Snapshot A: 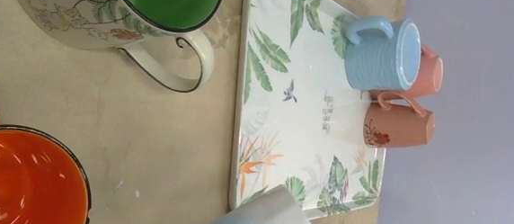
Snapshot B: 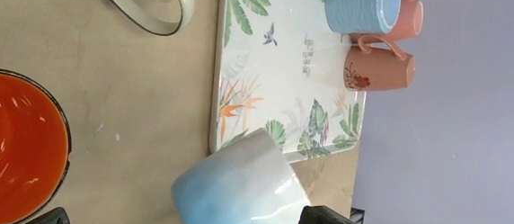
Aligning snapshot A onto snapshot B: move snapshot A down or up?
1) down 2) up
2)

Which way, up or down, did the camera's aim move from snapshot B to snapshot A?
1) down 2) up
2)

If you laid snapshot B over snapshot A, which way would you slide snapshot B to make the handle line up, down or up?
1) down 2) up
1)

